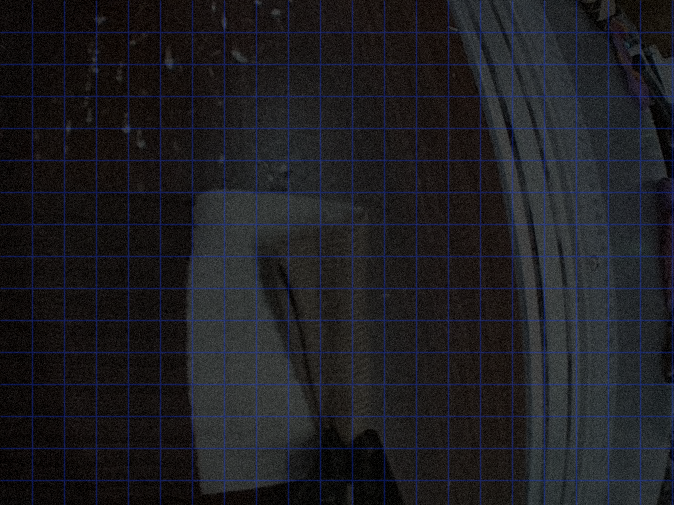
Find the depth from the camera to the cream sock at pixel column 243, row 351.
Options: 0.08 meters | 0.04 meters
0.08 meters
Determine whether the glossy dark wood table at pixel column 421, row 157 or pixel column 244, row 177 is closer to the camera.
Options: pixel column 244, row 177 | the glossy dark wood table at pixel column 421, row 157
pixel column 244, row 177
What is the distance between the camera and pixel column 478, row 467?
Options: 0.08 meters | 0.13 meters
0.13 meters
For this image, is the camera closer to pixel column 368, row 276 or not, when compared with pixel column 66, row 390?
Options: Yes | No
No
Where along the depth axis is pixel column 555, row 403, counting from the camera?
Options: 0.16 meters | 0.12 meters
0.16 meters
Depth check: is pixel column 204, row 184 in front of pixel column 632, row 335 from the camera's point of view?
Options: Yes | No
Yes
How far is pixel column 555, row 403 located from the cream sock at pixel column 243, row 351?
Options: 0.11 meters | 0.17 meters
0.17 meters
